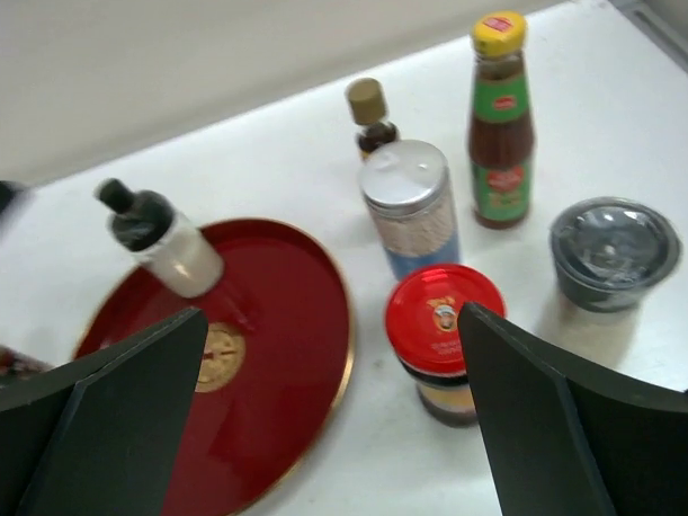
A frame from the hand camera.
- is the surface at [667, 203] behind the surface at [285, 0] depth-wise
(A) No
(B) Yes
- A
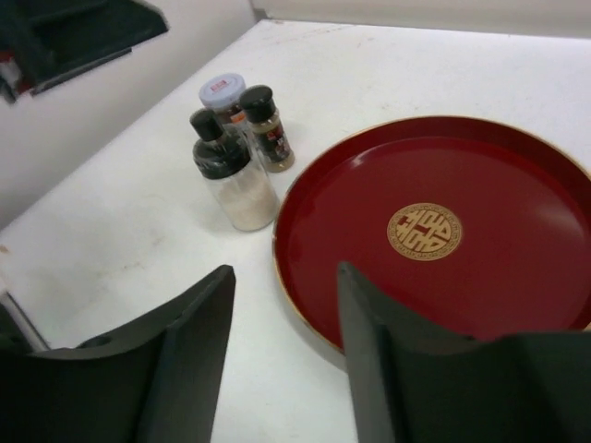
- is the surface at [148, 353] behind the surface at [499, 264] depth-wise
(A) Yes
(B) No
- B
